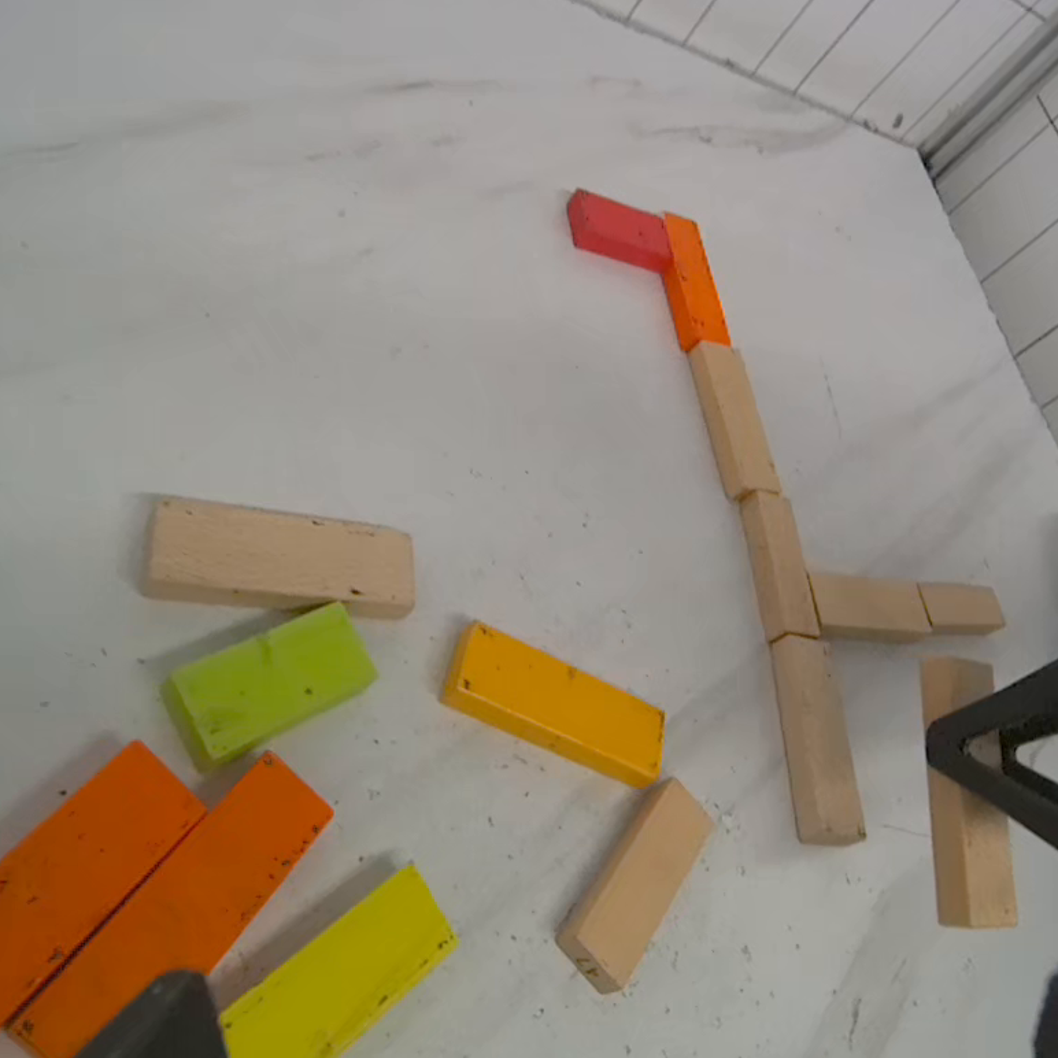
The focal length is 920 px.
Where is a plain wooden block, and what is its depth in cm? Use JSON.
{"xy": [620, 913], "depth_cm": 33.1}
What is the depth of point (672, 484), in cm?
47.3
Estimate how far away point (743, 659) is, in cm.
44.4
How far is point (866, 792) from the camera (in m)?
0.45
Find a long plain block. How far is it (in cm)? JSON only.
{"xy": [309, 1010], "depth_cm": 26.2}
